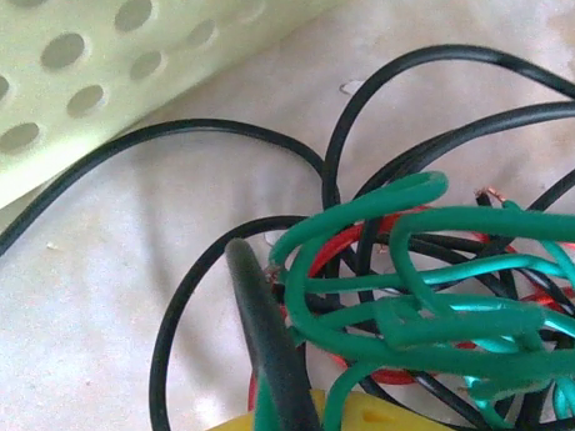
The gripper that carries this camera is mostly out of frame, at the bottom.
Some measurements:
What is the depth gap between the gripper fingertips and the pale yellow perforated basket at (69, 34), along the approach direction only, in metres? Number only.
0.021
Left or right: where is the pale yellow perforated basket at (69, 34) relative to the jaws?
left
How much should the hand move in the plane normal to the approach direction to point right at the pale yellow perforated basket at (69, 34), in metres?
0.045 left / 0.067 up
